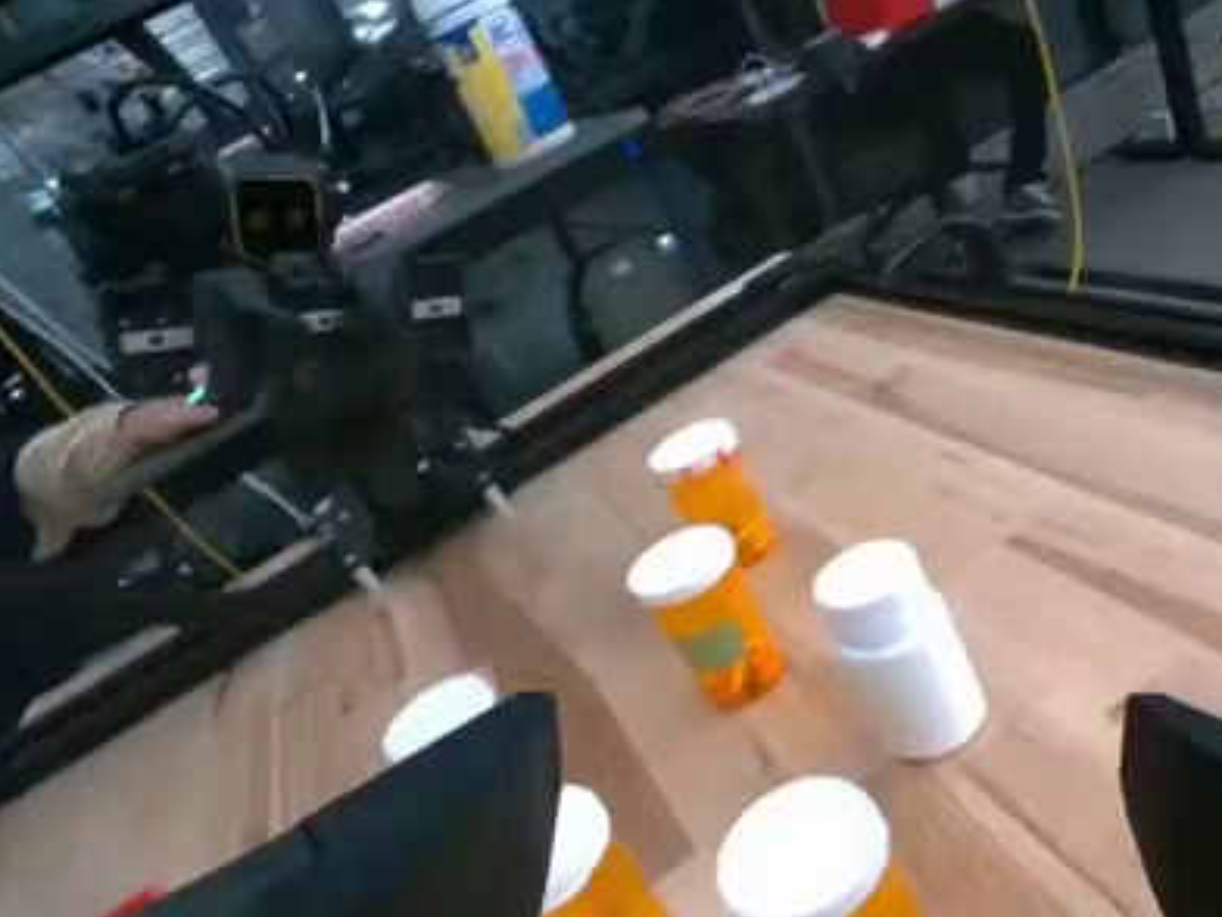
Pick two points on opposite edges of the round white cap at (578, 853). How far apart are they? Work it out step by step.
True size: about 3.2 cm
Opposite edges: (571, 897), (589, 790)
Apparent size = sqrt((589 - 571)^2 + (897 - 790)^2) = 109 px
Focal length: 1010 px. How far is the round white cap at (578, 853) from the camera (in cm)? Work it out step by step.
Depth = focal length * true size / apparent size = 1010 * 3.2 / 109 = 29.7 cm
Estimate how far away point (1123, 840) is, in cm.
28.8
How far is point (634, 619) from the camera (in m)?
0.52
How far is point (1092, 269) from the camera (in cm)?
304.0
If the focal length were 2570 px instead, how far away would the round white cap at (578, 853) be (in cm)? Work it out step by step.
Depth = focal length * true size / apparent size = 2570 * 3.2 / 109 = 75.4 cm
